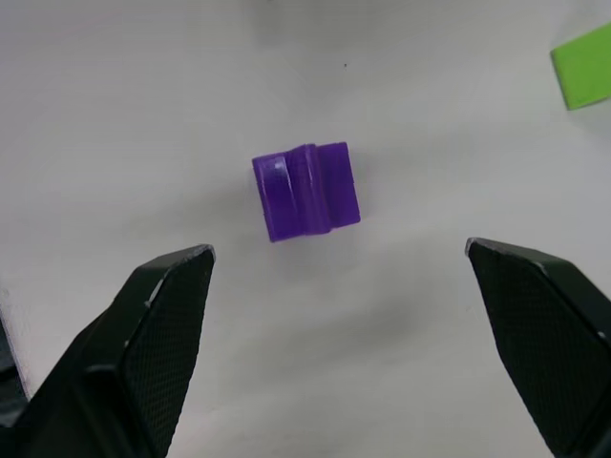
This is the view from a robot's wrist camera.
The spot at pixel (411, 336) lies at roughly 150 mm from the camera.
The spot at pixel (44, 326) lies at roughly 124 mm from the camera.
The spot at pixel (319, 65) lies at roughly 146 mm from the camera.
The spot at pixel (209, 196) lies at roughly 137 mm from the camera.
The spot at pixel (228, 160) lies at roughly 139 mm from the camera.
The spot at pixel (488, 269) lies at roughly 91 mm from the camera.
